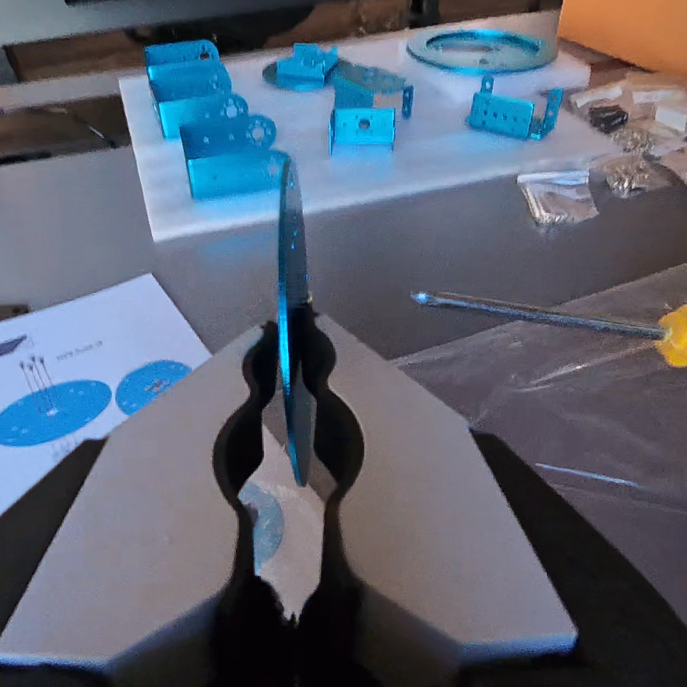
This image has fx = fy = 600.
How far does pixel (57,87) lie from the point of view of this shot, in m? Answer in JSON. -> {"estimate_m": 0.540}
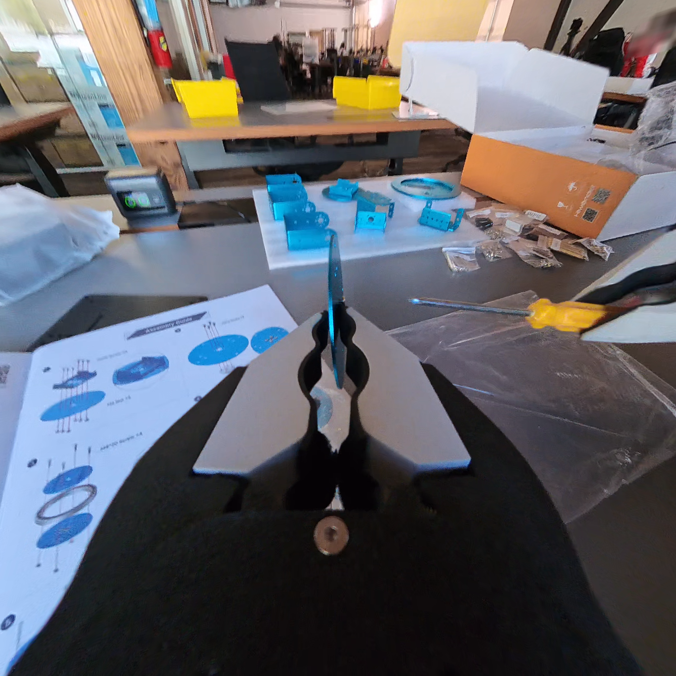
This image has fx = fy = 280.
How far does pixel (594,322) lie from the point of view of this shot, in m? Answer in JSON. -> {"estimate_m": 0.162}
